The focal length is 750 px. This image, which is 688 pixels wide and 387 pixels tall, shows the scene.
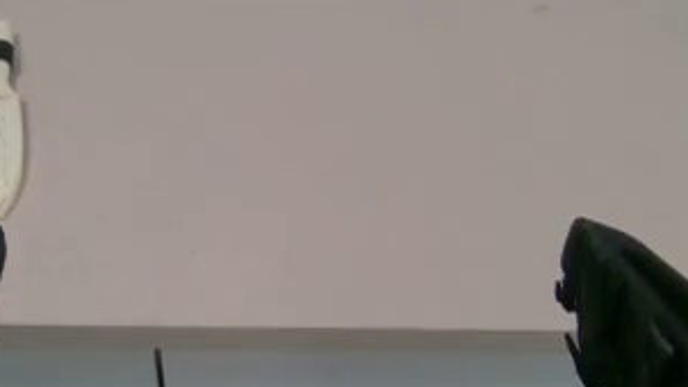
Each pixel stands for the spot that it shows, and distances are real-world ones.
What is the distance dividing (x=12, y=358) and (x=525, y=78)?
36.0 cm

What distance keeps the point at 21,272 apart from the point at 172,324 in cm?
8.3

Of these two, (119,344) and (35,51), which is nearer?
(119,344)

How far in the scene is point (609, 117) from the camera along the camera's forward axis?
1.599 ft

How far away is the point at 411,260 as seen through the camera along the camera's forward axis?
0.387 meters

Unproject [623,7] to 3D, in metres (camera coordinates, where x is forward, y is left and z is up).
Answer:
(0.595, -0.201, 0.135)

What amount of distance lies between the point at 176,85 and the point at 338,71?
0.106 meters

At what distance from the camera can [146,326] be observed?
34.2 cm

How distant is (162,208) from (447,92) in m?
0.203

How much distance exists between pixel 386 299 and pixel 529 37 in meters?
0.262

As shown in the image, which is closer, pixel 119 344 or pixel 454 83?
pixel 119 344

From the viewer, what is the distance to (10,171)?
1.270 feet

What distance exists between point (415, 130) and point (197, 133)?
0.430ft

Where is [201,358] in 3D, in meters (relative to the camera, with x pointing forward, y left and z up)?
(0.374, 0.074, -0.086)

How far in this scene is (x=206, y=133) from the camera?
0.440 m

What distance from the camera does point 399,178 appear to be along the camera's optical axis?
0.430 m

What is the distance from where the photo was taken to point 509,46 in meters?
0.538

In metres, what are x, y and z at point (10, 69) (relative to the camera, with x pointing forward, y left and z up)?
(0.451, 0.211, 0.079)

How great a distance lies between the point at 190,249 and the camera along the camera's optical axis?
37.6cm

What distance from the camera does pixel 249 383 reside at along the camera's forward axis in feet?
1.282
